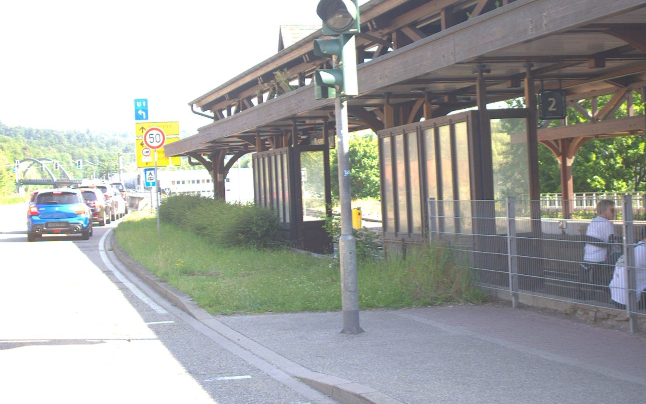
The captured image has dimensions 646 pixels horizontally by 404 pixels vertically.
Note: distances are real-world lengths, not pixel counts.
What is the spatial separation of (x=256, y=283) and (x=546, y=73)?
512cm

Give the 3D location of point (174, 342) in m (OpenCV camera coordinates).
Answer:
(-1.42, 1.40, 11.23)

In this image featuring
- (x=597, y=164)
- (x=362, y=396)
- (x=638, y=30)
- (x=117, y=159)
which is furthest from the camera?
(x=597, y=164)

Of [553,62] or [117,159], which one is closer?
[553,62]

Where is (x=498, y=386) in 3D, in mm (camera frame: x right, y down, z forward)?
(1257, 1326, 8146)

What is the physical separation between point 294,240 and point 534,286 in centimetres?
1100

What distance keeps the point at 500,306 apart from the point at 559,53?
3.06m

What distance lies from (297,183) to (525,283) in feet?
40.4

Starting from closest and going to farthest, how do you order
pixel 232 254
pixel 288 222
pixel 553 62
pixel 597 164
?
pixel 553 62 < pixel 232 254 < pixel 288 222 < pixel 597 164

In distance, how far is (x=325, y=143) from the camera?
2700 centimetres

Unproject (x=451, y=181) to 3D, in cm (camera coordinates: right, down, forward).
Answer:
(180, -22, 1588)

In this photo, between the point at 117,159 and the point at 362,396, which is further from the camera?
the point at 117,159

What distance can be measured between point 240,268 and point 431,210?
3.13 m

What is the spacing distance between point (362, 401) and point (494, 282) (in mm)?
6403

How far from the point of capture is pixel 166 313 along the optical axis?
13509 millimetres

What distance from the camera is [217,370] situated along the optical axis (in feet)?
31.2

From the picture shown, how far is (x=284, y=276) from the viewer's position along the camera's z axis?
16.5 m

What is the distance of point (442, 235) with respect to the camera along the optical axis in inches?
587

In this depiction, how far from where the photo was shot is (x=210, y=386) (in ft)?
28.8

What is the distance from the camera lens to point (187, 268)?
1740cm

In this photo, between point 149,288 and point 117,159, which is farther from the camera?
point 117,159

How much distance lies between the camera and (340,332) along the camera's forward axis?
11.5 m

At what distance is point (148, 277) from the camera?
18.6 metres
